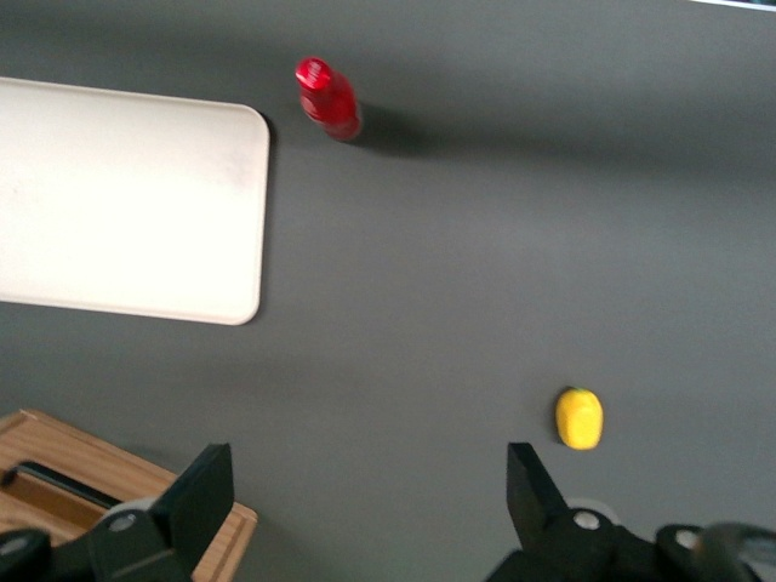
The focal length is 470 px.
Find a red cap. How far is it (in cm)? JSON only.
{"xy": [313, 73], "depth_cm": 38.3}
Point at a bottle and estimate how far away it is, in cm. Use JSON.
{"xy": [327, 97], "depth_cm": 41.0}
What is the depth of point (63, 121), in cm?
55.5
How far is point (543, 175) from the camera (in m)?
0.571
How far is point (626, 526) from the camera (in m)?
0.649
